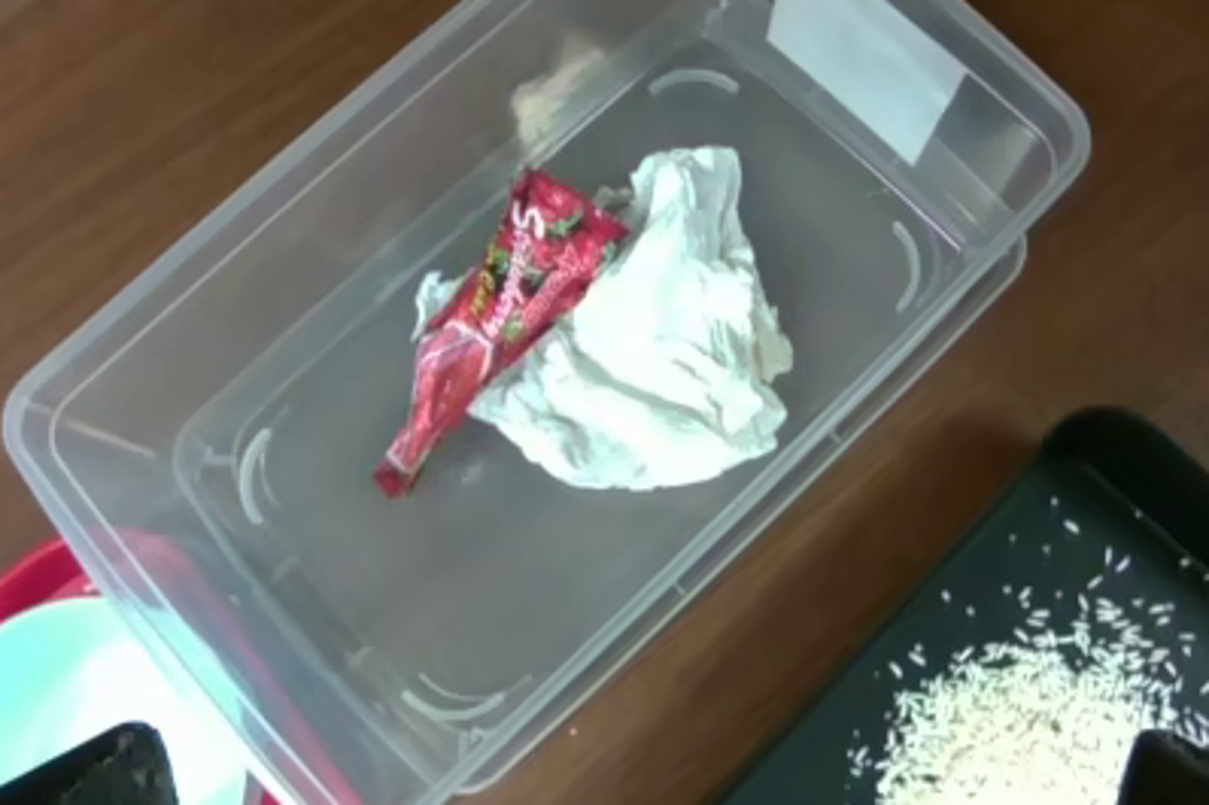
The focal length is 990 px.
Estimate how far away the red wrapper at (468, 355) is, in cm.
38.5
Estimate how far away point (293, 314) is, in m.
0.393
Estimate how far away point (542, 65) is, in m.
0.387
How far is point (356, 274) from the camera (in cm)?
40.4
